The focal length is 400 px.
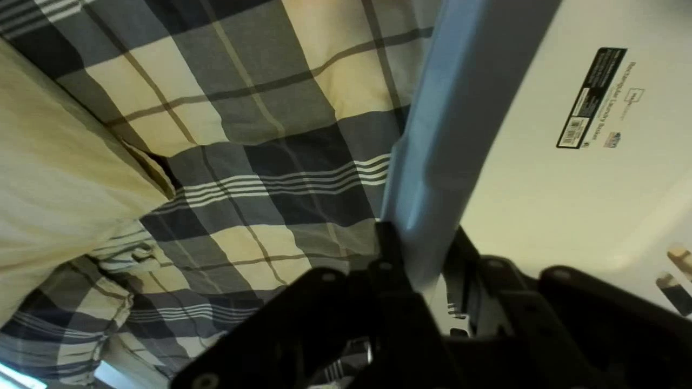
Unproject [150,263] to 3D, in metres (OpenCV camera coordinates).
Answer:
(-0.390, 0.132, 0.778)

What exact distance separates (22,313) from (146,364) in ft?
1.37

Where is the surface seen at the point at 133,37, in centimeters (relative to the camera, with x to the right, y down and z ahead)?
(-24.2, -17.9, 44.5)

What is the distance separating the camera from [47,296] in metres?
0.77

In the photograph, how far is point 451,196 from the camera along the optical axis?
0.425ft

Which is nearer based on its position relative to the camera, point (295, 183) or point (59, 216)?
point (295, 183)

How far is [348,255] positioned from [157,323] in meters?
0.58

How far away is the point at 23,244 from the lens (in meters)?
0.65

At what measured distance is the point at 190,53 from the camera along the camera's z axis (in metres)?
0.44

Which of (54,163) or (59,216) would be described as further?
(59,216)

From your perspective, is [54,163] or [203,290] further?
[203,290]

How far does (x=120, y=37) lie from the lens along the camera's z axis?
1.478ft

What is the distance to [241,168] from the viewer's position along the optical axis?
22.00 inches

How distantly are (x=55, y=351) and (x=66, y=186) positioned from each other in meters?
0.52

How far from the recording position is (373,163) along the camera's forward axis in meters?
0.49

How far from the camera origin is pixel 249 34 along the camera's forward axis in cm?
40.2

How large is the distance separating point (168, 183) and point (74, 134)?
131mm

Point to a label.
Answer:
[592,96]
